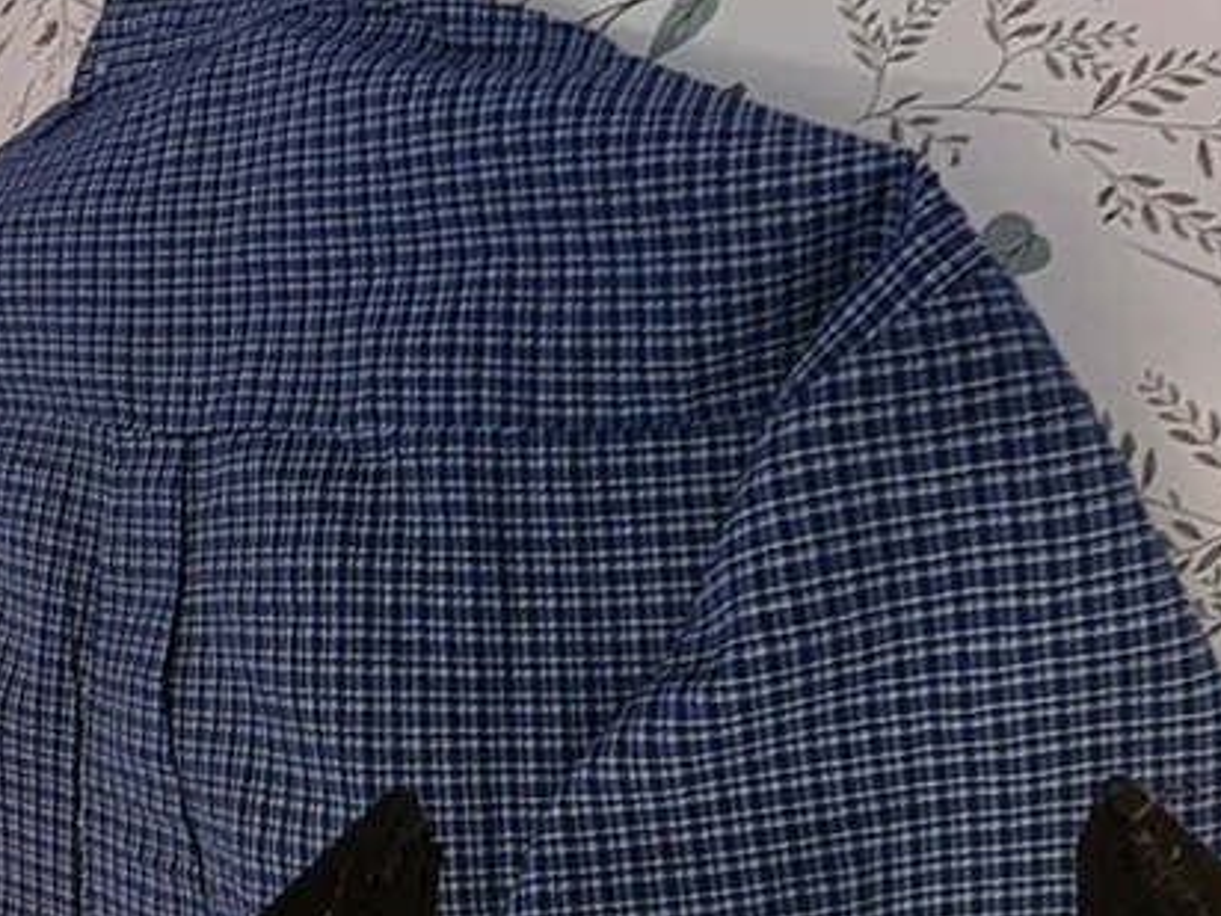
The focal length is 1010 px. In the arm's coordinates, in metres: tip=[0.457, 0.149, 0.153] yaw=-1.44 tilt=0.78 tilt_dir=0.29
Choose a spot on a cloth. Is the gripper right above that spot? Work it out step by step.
Cloth: at (419, 395)
Going straight down, the gripper lands at: (845, 739)
Error right in the image ≈ -0.111 m
Error up in the image ≈ 0.086 m
Image right, in the arm's axes = (cos(yaw), sin(yaw)) = (cos(-1.44), sin(-1.44)) = (0.130, -0.991)
Image up, in the arm's axes = (-sin(yaw), cos(yaw)) = (0.991, 0.130)
Move = error right × image right + error up × image up = -0.111 × (0.130, -0.991) + 0.086 × (0.991, 0.130) = (0.071, 0.121) m
New position = tip + move = (0.457, 0.149) + (0.071, 0.121) = (0.528, 0.270) m
Distance to move = √(0.071² + 0.121²) = 0.140 m
Lined up (within 0.02 m)? 0.140 ≥ 0.02, so no
